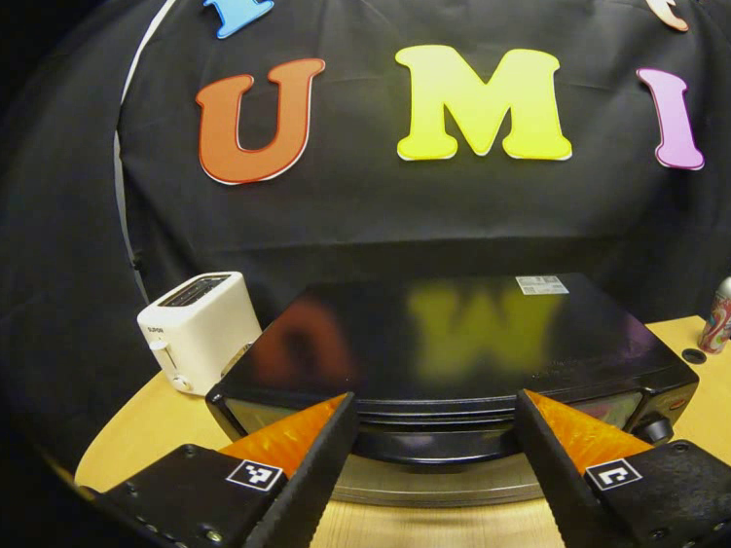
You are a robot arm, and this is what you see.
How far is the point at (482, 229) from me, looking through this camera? 48.8 centimetres.
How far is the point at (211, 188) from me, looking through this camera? 56.4 centimetres.
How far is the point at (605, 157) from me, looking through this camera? 40.1 centimetres.
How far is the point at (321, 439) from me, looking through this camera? 10.3 centimetres.
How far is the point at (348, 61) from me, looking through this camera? 47.0 centimetres.
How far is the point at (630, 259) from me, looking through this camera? 43.8 centimetres.
